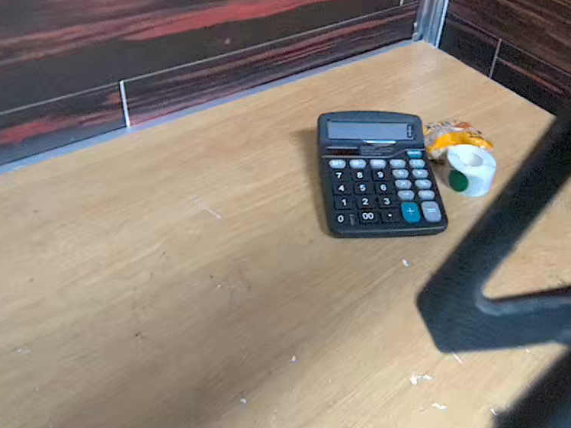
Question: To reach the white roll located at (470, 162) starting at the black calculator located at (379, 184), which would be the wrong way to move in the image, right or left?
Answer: left

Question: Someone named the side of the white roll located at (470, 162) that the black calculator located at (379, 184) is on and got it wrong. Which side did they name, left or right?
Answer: right

